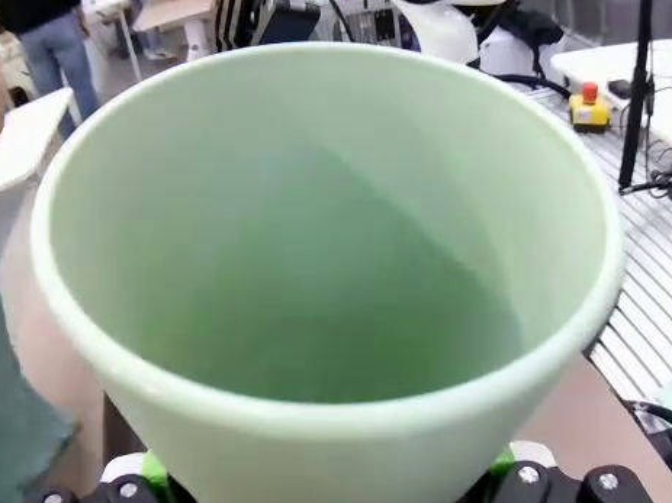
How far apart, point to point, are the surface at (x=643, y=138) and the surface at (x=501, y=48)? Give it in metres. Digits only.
1.521
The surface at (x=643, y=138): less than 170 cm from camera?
yes
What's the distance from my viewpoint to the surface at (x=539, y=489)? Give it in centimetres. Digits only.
9.0
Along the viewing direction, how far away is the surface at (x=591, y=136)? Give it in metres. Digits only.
1.011
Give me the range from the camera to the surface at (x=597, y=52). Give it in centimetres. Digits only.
120.2
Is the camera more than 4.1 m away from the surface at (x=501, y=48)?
no
